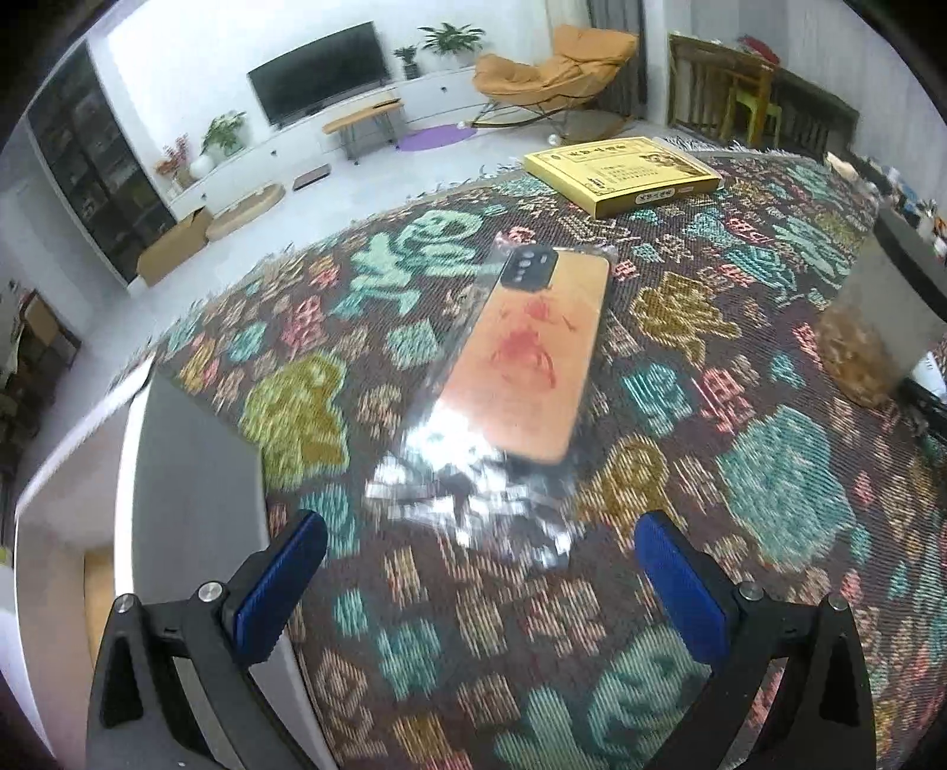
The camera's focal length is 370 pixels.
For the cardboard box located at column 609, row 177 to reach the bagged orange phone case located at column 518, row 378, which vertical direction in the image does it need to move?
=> down
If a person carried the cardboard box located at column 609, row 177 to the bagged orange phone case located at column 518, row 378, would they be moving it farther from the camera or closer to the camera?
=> closer
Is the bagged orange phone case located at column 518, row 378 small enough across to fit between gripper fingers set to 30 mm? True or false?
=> False
